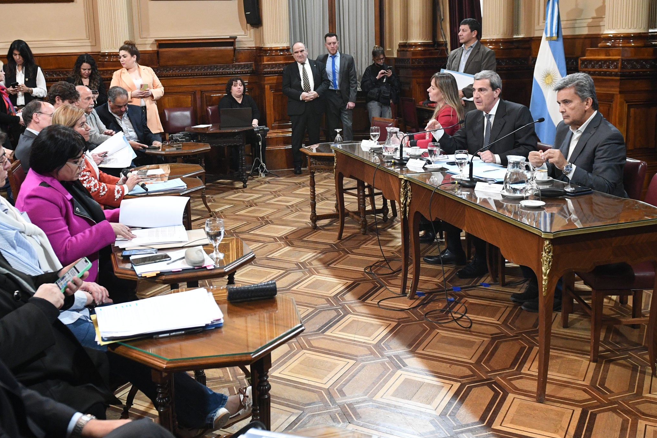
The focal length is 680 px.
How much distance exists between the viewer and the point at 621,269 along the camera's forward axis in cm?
338

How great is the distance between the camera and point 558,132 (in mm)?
4363

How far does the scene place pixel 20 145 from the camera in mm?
4252

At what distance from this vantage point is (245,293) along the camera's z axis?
2.46 meters

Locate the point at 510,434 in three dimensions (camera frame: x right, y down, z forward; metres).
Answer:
(0.76, 0.90, 2.88)

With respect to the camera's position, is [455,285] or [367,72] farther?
[367,72]

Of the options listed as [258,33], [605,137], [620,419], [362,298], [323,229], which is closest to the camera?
[620,419]

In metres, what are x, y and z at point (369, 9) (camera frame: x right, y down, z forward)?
(0.64, -3.27, 10.46)

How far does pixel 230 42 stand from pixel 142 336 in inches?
290

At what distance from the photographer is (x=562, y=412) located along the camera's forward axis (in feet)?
9.97

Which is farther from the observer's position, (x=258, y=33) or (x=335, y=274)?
(x=258, y=33)

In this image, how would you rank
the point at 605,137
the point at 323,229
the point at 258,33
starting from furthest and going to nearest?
the point at 258,33 → the point at 323,229 → the point at 605,137

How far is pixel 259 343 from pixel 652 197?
2.42 m

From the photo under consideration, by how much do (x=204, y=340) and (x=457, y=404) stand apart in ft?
4.86

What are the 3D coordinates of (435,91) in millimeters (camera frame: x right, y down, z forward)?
(834, -994, 5255)

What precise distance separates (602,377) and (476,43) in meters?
4.65

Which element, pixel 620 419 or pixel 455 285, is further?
pixel 455 285

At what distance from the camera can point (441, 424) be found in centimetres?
299

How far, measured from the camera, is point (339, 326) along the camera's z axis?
4070 mm

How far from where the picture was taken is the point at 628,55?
5.43 meters

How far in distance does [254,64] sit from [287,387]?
6567 mm

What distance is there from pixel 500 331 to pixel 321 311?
110cm

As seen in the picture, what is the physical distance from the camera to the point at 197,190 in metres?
4.44
